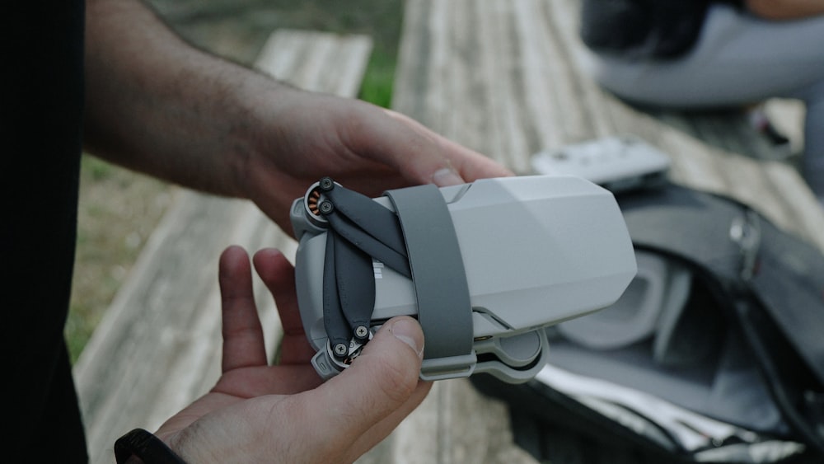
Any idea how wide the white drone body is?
Roughly 8.6 cm.
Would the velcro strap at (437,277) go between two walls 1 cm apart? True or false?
False.
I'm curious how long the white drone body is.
Roughly 15.2 cm.
